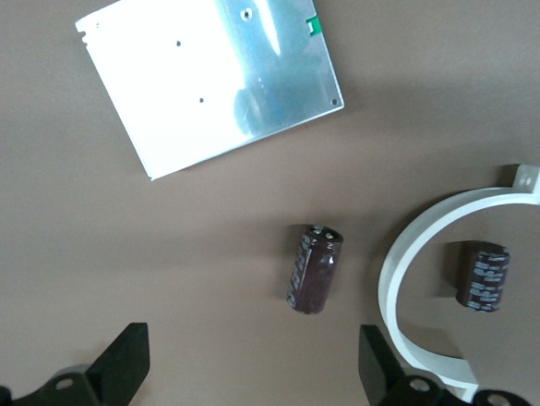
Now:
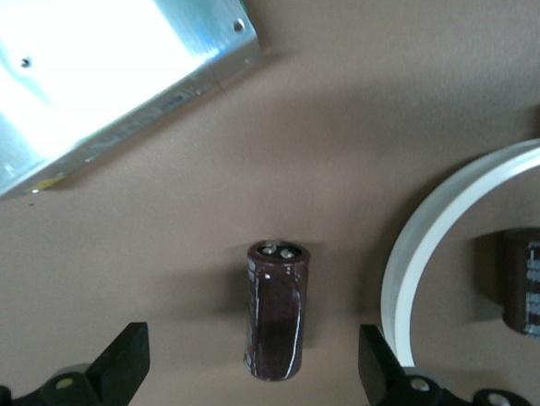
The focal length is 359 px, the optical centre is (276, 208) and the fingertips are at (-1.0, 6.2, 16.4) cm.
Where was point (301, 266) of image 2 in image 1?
[337, 245]
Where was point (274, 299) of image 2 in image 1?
[317, 263]
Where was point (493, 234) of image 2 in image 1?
[460, 242]
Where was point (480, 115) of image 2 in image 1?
[465, 165]
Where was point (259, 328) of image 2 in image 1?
[304, 281]
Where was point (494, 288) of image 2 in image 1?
[454, 276]
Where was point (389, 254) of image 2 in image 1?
[390, 246]
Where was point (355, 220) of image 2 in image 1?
[374, 220]
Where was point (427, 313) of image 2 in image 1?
[409, 287]
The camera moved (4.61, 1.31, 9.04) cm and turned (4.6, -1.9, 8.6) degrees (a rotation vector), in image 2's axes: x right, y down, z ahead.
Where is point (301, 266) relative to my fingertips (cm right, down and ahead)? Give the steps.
Same point in image 1: (337, 245)
Lens distortion: small
Corrected for the turn = (337, 245) rotated by (-4.6, 1.9, -8.6) degrees = (357, 264)
Parallax in x = 357 - 301 = 56 px
Pixels from centre = 357 - 276 = 81 px
Depth = (focal length * move right - pixels from centre * move ahead) / parallax = (359 * 4.61 - 81 * 9.04) / 56 = (1654.99 - 732.24) / 56 = 922.75 / 56 = 16.5 cm
Right of the camera = (x - centre x) * depth / focal length = (301 - 276) * 16.5 / 359 = 1.1 cm
Down from the camera = (y - centre y) * depth / focal length = (266 - 208) * 16.5 / 359 = 2.7 cm
Offset = (right, down, depth) - fingertips = (1.1, 2.7, 16.5) - (-1.0, 6.2, 16.4) = (2.1, -3.5, 0.1) cm
Is that point where the fingertips would close? no
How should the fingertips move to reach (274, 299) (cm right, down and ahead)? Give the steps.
Same point in image 1: (317, 263)
Lens distortion: small
Corrected for the turn = (317, 263) rotated by (-4.6, 1.9, -8.6) degrees = (340, 285)
Parallax in x = 340 - 274 = 66 px
Pixels from centre = 340 - 276 = 64 px
Depth = (focal length * move right - pixels from centre * move ahead) / parallax = (359 * 4.61 - 64 * 9.04) / 66 = (1654.99 - 578.56) / 66 = 1076.43 / 66 = 16.3 cm
Right of the camera = (x - centre x) * depth / focal length = (274 - 276) * 16.3 / 359 = -0.1 cm
Down from the camera = (y - centre y) * depth / focal length = (299 - 208) * 16.3 / 359 = 4.1 cm
Offset = (right, down, depth) - fingertips = (-0.1, 4.1, 16.3) - (-1.0, 6.2, 16.4) = (0.9, -2.1, -0.1) cm
Is that point where the fingertips would close? no
